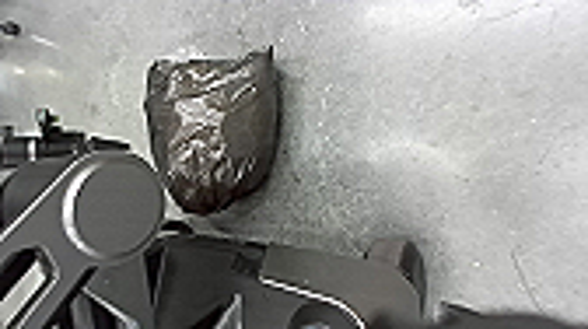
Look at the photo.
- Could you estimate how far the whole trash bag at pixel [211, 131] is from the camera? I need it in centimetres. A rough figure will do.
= 58
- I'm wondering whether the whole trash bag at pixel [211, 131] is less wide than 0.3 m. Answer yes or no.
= Yes
